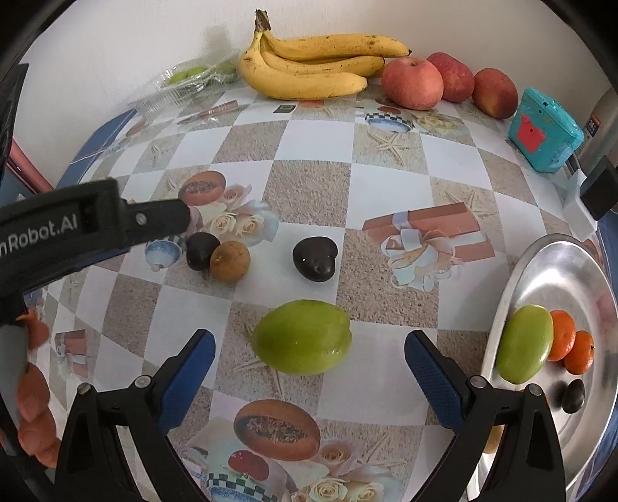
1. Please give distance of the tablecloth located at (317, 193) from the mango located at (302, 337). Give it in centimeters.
11.0 cm
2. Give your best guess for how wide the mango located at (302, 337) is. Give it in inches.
2.0 in
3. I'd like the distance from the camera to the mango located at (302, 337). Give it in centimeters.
10.5 cm
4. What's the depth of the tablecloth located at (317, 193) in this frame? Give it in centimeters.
17.2 cm
